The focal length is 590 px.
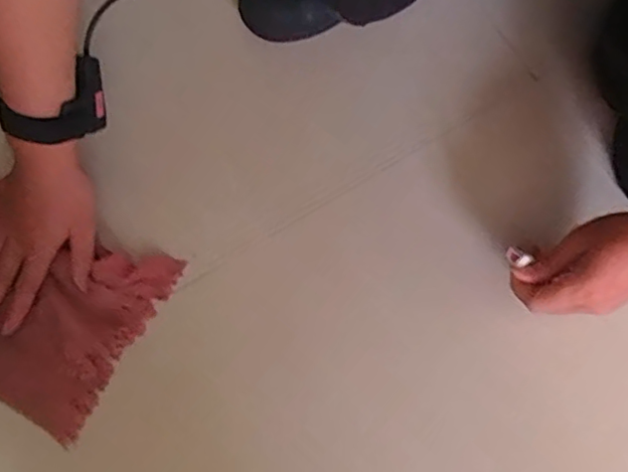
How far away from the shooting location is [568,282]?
48.6 centimetres

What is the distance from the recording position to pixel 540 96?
0.631 m

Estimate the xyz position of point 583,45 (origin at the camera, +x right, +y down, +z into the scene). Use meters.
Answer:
(0.284, -0.201, 0.633)

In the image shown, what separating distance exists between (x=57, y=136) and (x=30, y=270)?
13.8 centimetres

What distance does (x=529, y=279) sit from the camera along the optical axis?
0.504 m

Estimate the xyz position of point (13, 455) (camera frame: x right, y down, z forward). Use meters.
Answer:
(-0.294, 0.215, 0.573)

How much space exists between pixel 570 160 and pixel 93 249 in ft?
1.570

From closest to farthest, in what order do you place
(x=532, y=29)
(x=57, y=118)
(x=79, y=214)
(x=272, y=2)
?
(x=57, y=118) < (x=79, y=214) < (x=272, y=2) < (x=532, y=29)

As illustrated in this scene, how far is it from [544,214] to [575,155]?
0.069 metres

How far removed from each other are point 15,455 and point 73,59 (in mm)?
386

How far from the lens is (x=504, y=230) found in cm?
61.2

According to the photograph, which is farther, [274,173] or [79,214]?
[274,173]

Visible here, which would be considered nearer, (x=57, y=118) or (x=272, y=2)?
(x=57, y=118)

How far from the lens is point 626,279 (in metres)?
0.471

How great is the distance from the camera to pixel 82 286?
0.544m

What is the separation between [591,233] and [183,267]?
1.182 feet

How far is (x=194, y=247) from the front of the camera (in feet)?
1.861

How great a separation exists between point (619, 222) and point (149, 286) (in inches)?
16.22

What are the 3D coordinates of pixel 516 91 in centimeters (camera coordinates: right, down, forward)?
(21.2, -15.2, 63.1)

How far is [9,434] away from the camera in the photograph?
0.571 m

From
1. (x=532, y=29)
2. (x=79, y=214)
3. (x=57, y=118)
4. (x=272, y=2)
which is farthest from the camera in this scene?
(x=532, y=29)

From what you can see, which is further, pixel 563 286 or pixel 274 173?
pixel 274 173

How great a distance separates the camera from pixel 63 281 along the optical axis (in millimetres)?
545
